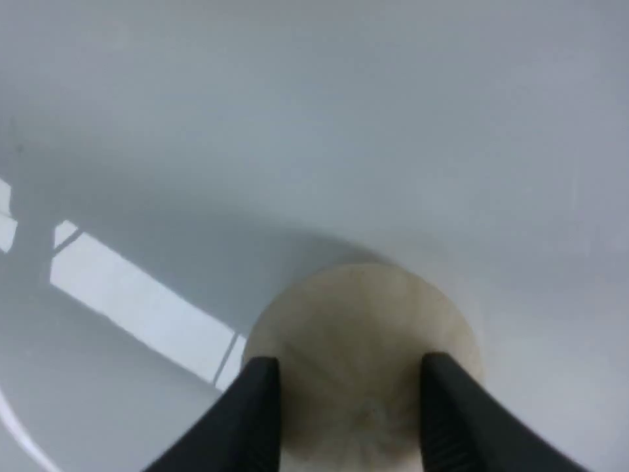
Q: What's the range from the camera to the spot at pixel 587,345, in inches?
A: about 5.1in
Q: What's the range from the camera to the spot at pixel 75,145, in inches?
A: about 5.9in
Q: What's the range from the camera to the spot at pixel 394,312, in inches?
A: about 4.6in
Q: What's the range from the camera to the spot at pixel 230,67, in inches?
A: about 5.3in
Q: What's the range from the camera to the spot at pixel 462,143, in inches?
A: about 5.0in
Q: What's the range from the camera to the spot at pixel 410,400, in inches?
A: about 4.4in
